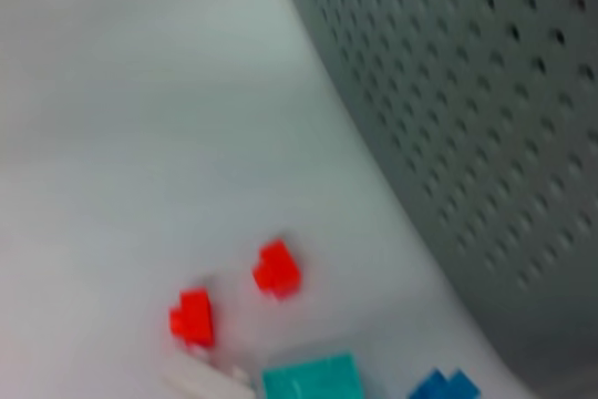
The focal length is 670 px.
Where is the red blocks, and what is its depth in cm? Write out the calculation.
Location: (277, 267)
Opposite edges: (263, 246), (288, 297)
Apparent size = √((288 − 263)² + (297 − 246)²) = 57 px
Actual size ≈ 2.1 cm
Distance = focal length × actual size ÷ apparent size = 670 × 2.1 ÷ 57 = 24.7 cm
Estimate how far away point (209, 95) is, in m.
0.294
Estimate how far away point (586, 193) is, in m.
0.154
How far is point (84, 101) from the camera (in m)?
0.290
